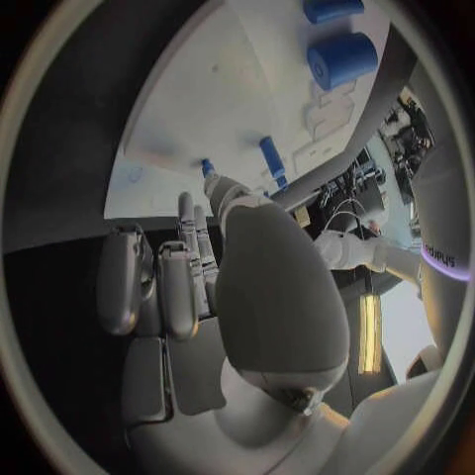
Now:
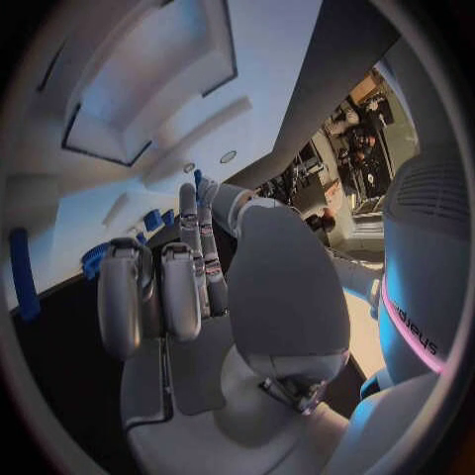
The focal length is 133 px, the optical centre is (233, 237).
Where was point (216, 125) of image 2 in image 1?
[328, 136]
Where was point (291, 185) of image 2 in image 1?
[351, 187]
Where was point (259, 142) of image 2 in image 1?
[338, 146]
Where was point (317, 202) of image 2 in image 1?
[374, 207]
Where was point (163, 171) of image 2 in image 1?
[303, 153]
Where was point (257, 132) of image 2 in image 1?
[340, 140]
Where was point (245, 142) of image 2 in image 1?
[334, 145]
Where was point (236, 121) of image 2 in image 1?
[334, 135]
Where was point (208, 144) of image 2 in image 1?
[322, 144]
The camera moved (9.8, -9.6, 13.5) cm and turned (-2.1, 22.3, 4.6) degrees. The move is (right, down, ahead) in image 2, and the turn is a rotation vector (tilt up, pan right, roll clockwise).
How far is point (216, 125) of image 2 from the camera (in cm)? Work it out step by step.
Same point in image 1: (328, 136)
Lens distortion: too large to triangulate
Estimated depth ≈ 9.4 cm
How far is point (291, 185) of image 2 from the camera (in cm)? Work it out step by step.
Same point in image 1: (351, 187)
Lens distortion: too large to triangulate
Estimated depth ≈ 66.3 cm
